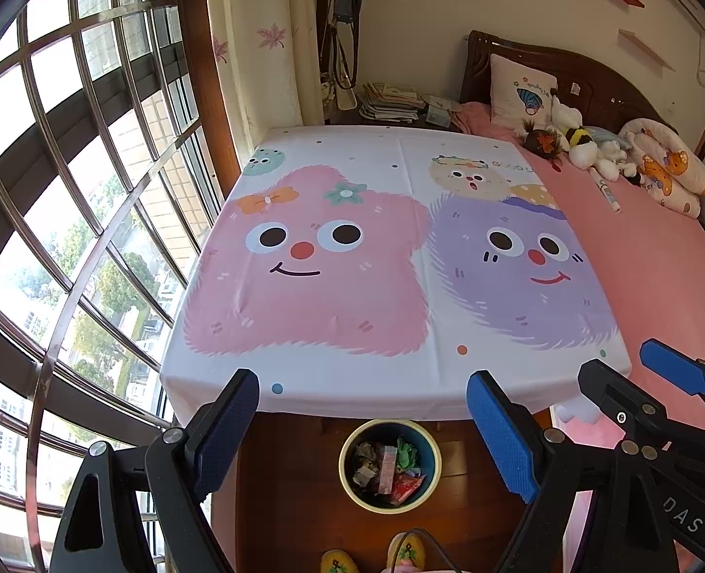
the spot at pixel column 530, row 169 depth (from camera):
600 millimeters
the round bin z-depth:
560 millimeters
range to the spot at pixel column 383, row 416:
327 millimeters
camera-to-cartoon sheet at pixel column 374, row 256 distance:
421 millimeters
